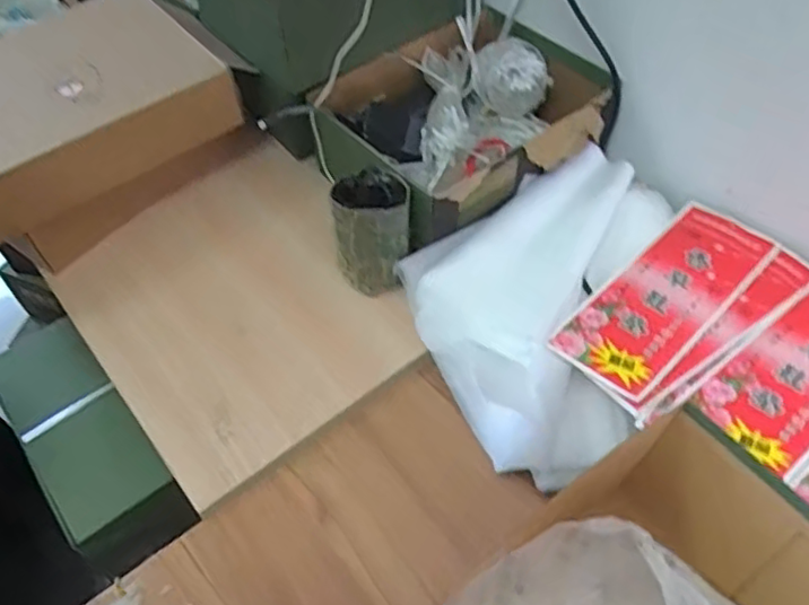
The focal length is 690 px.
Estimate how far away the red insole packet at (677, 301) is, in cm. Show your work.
Edges: (734, 220), (593, 376)
Real size ≈ 23.8 cm
Size in the image = √((734 - 593)² + (376 - 220)²) = 210 px
Distance = focal length × real size / size in the image = 690 × 23.8 / 210 = 78.2 cm
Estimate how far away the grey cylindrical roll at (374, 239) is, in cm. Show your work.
Edges: (369, 168), (369, 296)
Real size ≈ 15.1 cm
Size in the image = 296 - 168 = 128 px
Distance = focal length × real size / size in the image = 690 × 15.1 / 128 = 81.4 cm
